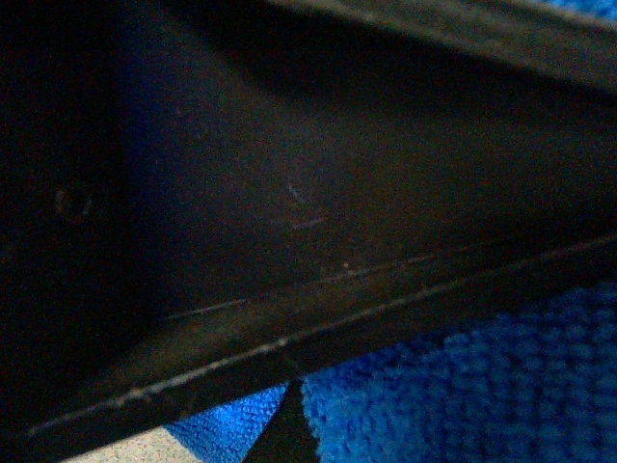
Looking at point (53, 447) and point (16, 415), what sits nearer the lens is point (53, 447).
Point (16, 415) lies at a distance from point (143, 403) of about 3.3 cm.
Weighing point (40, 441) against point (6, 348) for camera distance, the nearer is point (40, 441).
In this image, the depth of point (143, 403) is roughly 6.3 cm.
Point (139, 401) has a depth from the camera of 6.1 cm.
